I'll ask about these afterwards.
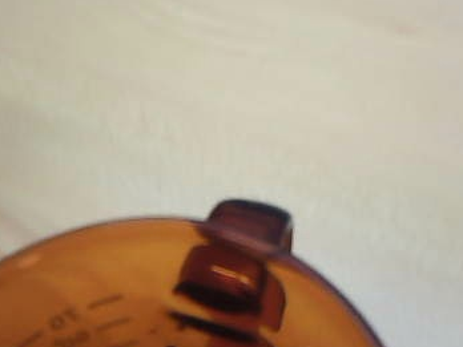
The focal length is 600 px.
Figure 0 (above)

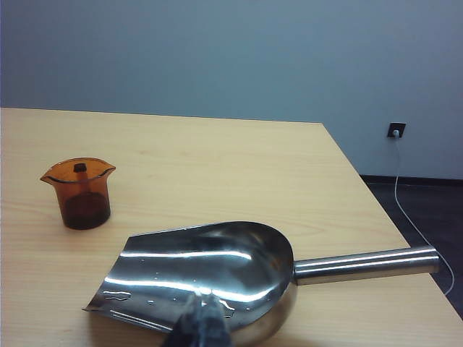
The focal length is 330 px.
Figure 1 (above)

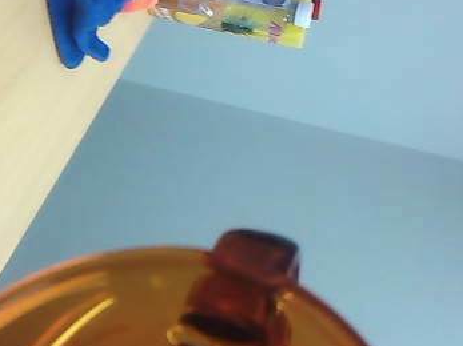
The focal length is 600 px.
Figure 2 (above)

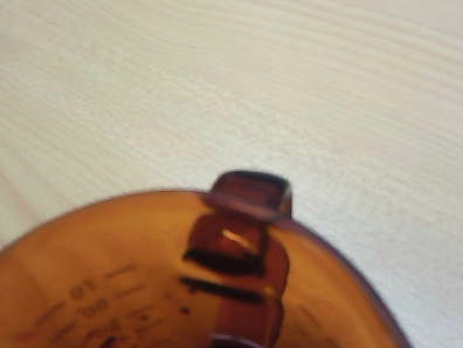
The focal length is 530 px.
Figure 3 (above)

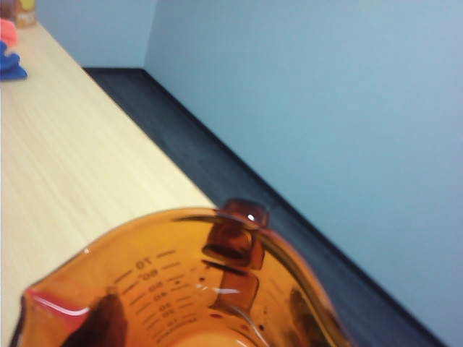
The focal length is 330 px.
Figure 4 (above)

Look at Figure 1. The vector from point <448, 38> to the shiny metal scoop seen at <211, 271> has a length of 200.4 centimetres.
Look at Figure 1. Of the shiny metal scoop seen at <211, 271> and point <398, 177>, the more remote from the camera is point <398, 177>.
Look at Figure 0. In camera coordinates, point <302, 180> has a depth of 19.1 centimetres.
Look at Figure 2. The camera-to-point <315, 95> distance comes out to 235.5 centimetres.
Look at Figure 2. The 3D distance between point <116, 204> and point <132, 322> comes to 206.4 centimetres.
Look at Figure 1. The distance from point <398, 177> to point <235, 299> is 211.8 centimetres.
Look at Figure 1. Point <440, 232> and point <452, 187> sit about 60.3 centimetres from each other.
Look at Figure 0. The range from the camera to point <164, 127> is 20.9 centimetres.
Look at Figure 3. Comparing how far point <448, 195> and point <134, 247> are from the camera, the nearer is point <134, 247>.
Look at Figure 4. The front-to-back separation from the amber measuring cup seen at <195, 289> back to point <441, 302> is 131.1 centimetres.
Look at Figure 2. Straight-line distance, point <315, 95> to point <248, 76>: 26.9 centimetres.
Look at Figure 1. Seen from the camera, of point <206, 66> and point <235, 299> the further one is point <206, 66>.
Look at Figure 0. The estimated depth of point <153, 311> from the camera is 8.7 centimetres.
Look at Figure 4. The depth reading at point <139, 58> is 246.6 centimetres.
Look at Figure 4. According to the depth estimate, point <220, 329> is 11.2 centimetres from the camera.
